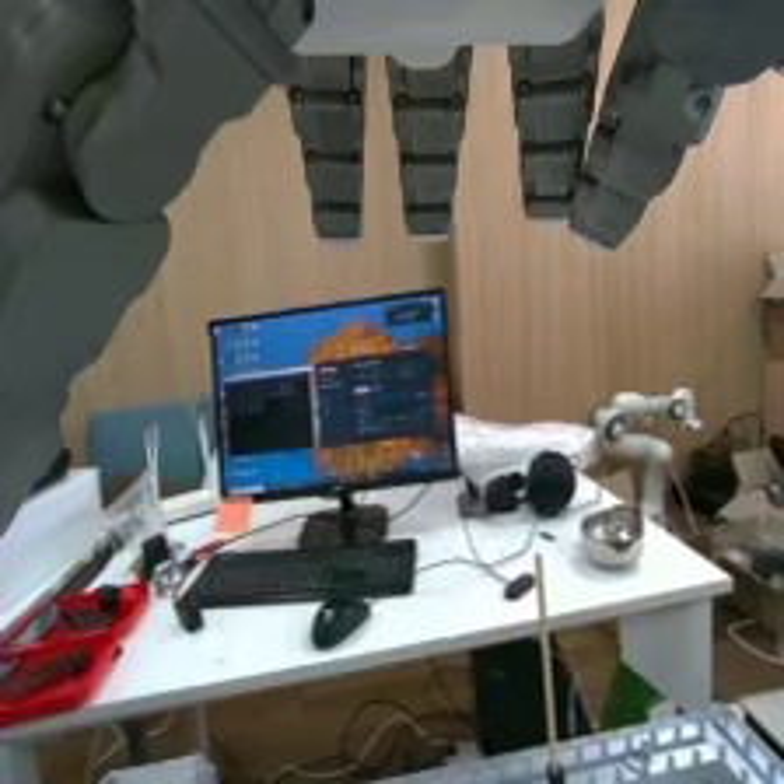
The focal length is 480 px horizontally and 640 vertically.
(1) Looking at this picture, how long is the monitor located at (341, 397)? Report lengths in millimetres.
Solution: 533 mm
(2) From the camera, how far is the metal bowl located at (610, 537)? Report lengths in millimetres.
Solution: 854 mm
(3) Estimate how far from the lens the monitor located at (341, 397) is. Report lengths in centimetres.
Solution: 109.6 cm
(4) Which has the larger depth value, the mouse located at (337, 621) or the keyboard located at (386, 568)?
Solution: the keyboard
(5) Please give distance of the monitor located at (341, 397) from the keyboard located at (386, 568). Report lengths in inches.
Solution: 12.7 in
